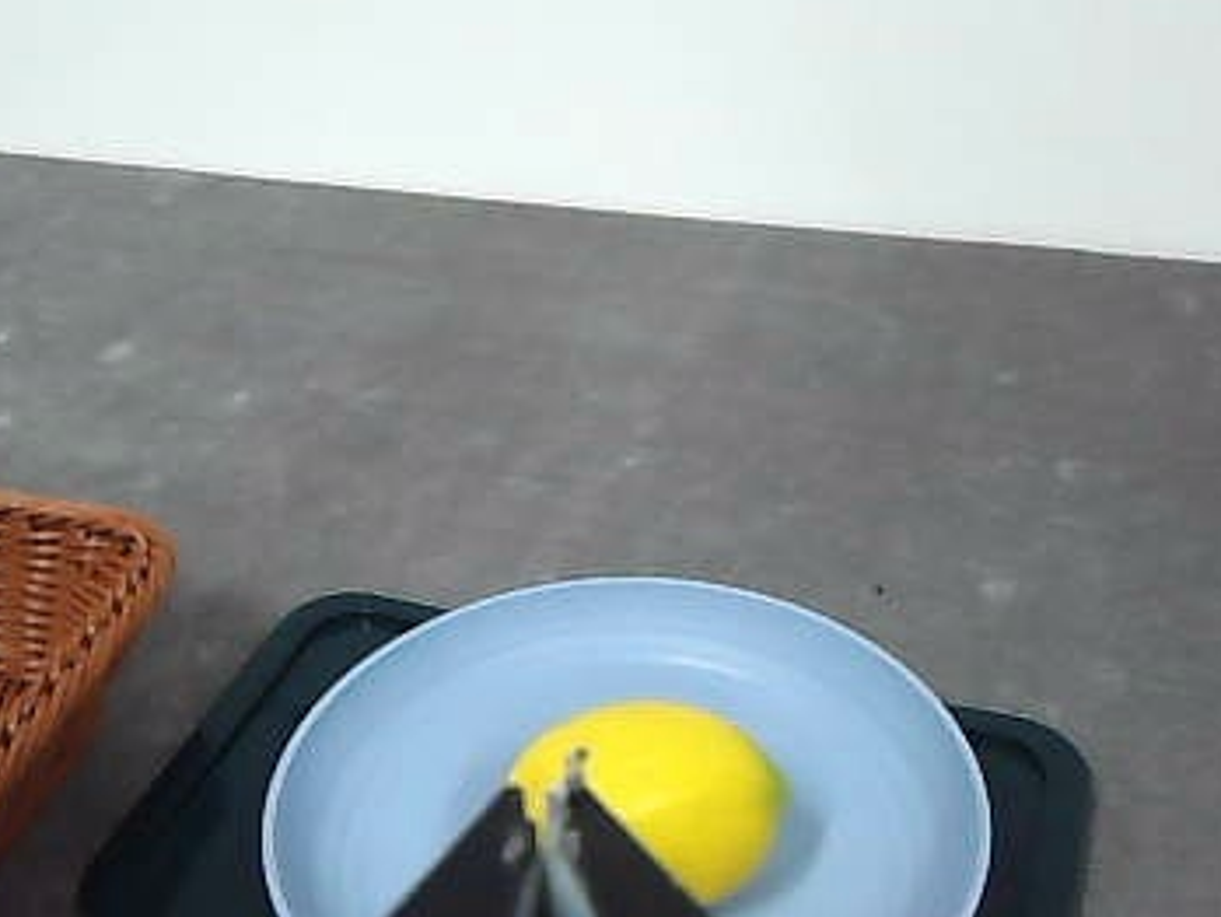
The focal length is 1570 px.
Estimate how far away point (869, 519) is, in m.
0.587
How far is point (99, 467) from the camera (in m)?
0.642
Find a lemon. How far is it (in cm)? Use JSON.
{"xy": [673, 771], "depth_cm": 40.6}
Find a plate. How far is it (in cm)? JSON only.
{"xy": [858, 904], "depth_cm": 42.9}
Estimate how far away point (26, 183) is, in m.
0.891
